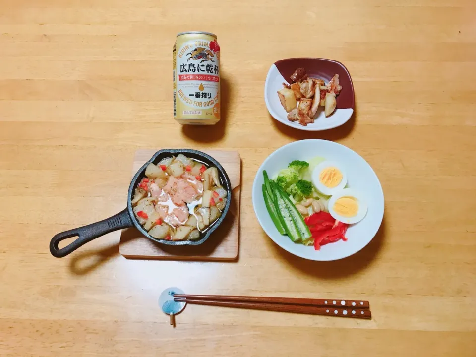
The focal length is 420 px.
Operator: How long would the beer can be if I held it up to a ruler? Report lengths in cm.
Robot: About 11.1cm.
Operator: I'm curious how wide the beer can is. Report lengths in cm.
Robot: About 5.5cm.
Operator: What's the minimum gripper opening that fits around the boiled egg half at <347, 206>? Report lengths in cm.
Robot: About 4.2cm.
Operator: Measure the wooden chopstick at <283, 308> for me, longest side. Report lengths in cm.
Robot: About 23.3cm.
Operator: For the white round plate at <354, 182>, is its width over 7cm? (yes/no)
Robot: Yes.
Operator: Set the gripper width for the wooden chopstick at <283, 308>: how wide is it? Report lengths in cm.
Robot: About 0.9cm.
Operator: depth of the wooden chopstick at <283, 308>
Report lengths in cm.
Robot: About 49.9cm.
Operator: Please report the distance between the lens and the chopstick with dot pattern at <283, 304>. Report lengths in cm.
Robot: About 50.2cm.
